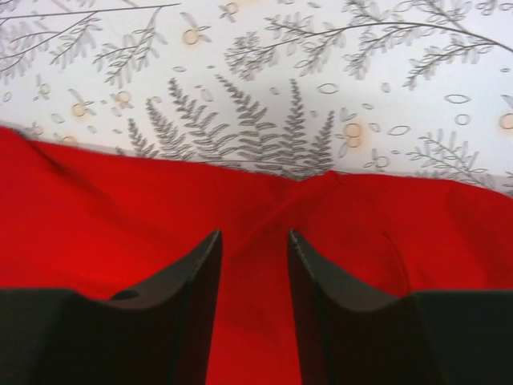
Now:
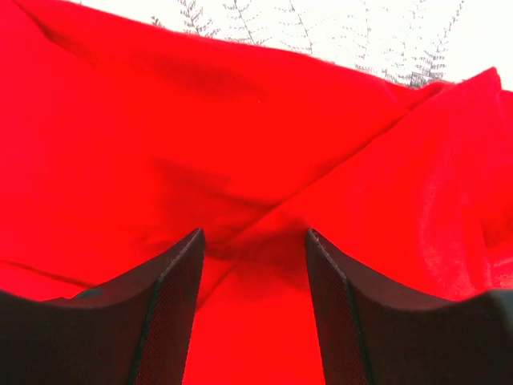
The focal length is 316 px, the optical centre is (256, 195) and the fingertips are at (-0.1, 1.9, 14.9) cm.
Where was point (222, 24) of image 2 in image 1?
[158, 147]
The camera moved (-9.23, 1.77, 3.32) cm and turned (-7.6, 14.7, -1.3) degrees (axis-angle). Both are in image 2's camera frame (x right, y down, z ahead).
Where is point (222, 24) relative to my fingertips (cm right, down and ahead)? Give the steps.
In image 1: (158, 147)
Lens distortion: small
With the camera's turn undone = (158, 147) rotated by (7.6, -14.7, 1.3) degrees = (56, 90)
Disparity in x = 56 − 222 = -166 px
Pixels from centre = 56 − 256 = -200 px
Depth = (focal length × move right − pixels from centre × move ahead) / disparity = (316 × (-9.23) − (-200) × 3.32) / (-166) = (-2916.68 − (-664)) / (-166) = -2252.68 / (-166) = 13.6 cm
Right of the camera = (x − centre x) × depth / focal length = (222 − 256) × 13.6 / 316 = -1.5 cm
Down from the camera = (y − centre y) × depth / focal length = (24 − 195) × 13.6 / 316 = -7.4 cm
Offset = (right, down, depth) − fingertips = (-1.5, -7.4, 13.6) − (-0.1, 1.9, 14.9) = (-1.4, -9.3, -1.3) cm
Between the fingers? no
